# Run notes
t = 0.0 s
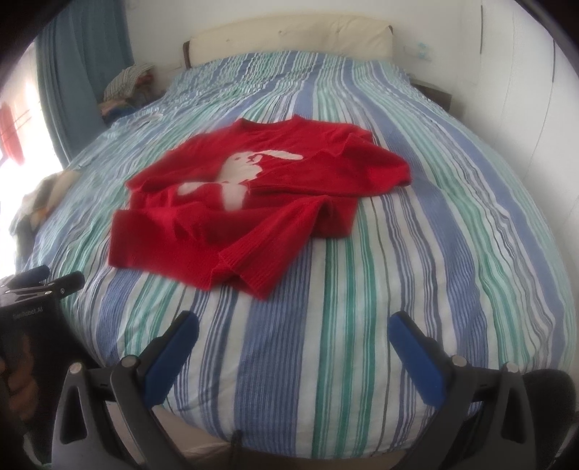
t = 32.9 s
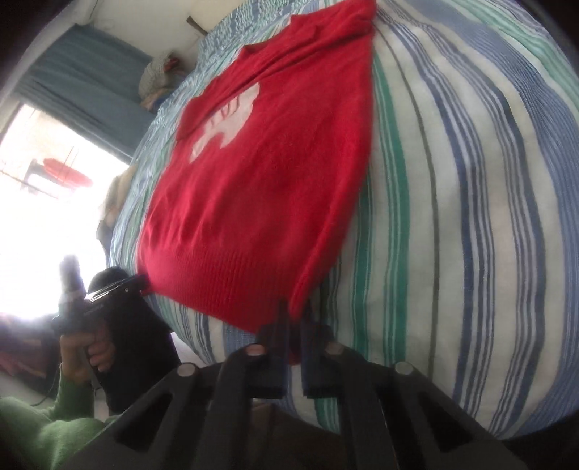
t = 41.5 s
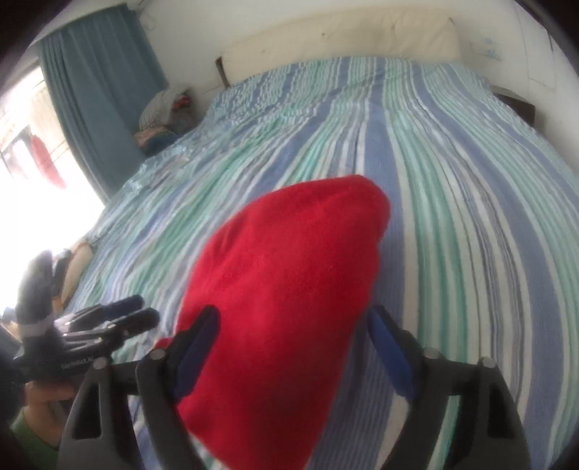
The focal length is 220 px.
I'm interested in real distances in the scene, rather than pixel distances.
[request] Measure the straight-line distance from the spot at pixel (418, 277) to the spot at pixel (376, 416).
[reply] Looks like 133 mm.
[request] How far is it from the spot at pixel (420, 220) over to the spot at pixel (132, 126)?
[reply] Somewhere around 2308 mm.
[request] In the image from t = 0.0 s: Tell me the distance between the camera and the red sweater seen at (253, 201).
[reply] Maybe 271 mm.
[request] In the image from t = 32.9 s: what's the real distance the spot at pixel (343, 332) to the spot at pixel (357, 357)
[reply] Looks like 28 mm.
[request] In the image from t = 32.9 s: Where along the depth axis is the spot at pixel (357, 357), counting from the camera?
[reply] The camera is 68 mm from the spot at pixel (357, 357).
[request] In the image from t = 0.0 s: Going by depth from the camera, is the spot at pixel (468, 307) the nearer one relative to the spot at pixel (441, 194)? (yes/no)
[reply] Yes
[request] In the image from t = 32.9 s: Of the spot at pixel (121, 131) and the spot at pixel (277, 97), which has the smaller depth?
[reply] The spot at pixel (277, 97) is nearer.
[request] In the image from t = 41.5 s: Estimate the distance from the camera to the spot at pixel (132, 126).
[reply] The camera is 1448 mm from the spot at pixel (132, 126).
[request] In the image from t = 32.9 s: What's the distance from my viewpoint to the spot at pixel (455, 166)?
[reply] Close to 75 mm.
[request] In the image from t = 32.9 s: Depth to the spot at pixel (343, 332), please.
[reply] I'd say 96 mm.
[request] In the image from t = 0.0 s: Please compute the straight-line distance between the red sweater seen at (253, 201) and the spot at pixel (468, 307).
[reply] Around 283 mm.
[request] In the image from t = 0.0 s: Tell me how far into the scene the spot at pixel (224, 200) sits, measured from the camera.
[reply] I'd estimate 267 mm.
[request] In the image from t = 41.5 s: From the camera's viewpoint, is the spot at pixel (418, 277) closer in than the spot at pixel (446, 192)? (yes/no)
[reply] Yes
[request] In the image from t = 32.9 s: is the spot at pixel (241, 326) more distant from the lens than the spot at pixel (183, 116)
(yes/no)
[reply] No
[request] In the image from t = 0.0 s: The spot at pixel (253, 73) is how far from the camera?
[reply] Roughly 1125 mm.
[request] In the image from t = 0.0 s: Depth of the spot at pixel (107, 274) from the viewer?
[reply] Looks like 234 mm.
